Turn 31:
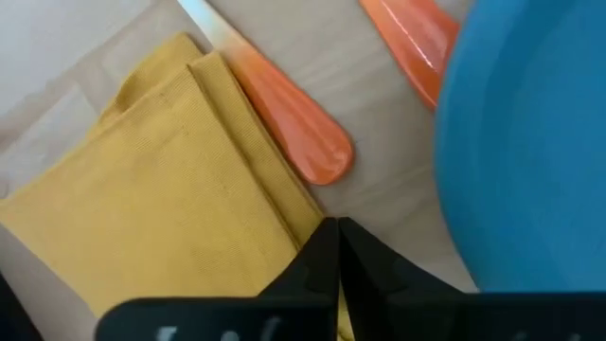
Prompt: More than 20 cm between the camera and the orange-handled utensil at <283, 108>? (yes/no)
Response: no

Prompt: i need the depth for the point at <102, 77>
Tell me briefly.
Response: That's 10.6 cm.

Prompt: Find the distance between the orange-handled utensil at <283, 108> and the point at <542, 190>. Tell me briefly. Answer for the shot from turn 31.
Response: Roughly 7.3 cm.

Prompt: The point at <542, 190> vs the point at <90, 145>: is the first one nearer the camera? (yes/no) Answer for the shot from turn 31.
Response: yes

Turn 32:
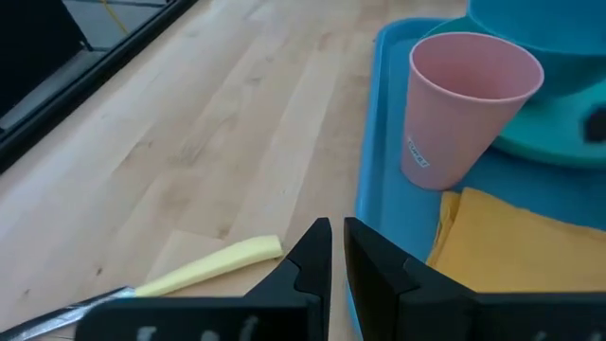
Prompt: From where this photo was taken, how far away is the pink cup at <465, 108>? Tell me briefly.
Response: The depth is 19.3 cm.

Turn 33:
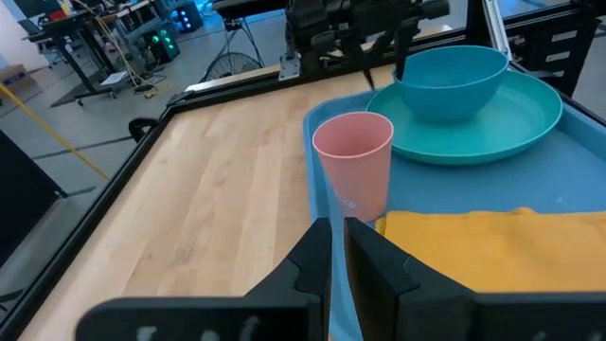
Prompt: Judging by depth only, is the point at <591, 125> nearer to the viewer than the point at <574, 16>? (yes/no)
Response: yes

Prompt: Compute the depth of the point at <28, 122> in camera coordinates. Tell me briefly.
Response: Maybe 397.0 cm.

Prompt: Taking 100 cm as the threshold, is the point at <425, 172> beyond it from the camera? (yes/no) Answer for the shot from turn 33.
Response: no

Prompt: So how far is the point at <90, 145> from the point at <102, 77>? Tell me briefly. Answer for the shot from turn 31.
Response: Best guess: 2.5 cm.

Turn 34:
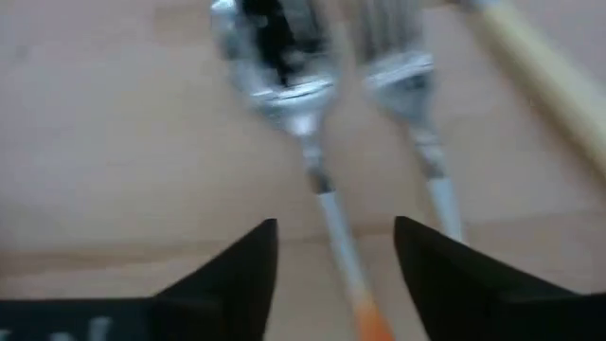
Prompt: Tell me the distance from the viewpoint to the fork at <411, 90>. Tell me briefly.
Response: About 13.2 cm from the camera.

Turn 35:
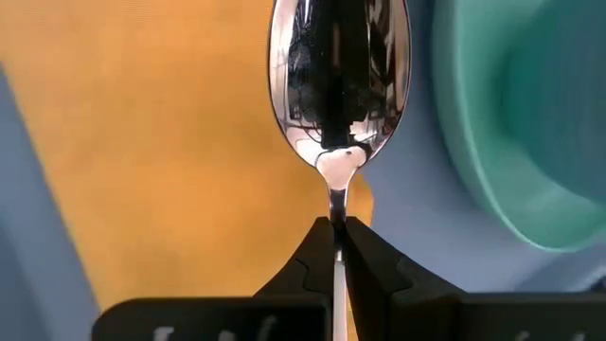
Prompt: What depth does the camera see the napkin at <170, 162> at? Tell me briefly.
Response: Maybe 11.2 cm.

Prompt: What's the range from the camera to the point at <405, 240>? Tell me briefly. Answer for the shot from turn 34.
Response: Looks like 9.4 cm.

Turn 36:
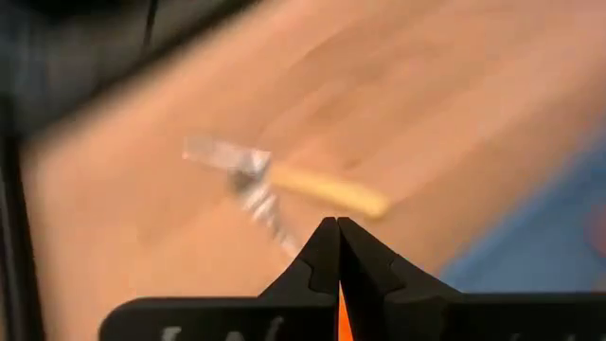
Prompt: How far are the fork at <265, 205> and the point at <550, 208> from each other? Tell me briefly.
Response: Roughly 22.2 cm in a straight line.

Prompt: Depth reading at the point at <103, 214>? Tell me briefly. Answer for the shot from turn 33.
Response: About 50.0 cm from the camera.

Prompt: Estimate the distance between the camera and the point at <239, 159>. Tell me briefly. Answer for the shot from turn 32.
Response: Its depth is about 30.5 cm.

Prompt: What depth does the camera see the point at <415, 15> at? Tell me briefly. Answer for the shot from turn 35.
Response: 14.5 cm.

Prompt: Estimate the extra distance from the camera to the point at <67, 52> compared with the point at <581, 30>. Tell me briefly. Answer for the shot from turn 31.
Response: 4.0 cm.

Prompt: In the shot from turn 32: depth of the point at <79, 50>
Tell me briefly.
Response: Looks like 225.1 cm.

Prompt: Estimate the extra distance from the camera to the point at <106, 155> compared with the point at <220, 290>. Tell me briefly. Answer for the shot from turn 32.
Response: Roughly 9.5 cm farther from the camera.

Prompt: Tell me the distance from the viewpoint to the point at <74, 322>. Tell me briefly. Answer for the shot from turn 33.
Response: About 34.7 cm.

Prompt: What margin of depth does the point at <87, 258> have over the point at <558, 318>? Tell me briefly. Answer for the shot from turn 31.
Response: 9.0 cm farther.

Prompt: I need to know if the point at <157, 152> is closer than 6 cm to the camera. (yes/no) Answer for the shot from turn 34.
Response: no

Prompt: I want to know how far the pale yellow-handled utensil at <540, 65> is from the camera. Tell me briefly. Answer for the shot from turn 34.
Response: Roughly 13.2 cm from the viewpoint.

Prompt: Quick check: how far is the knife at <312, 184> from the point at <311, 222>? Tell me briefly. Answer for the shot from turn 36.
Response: ~3.3 cm

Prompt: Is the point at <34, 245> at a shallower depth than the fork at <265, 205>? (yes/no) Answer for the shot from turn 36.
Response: no

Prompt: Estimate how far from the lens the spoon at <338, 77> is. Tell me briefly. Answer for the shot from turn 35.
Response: That's 9.3 cm.

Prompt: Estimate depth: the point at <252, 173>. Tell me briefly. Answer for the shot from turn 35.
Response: Maybe 12.6 cm.

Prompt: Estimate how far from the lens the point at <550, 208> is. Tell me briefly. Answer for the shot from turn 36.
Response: It's roughly 22.2 cm from the lens.

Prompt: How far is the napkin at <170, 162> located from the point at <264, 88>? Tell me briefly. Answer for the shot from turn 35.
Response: Roughly 4.7 cm.

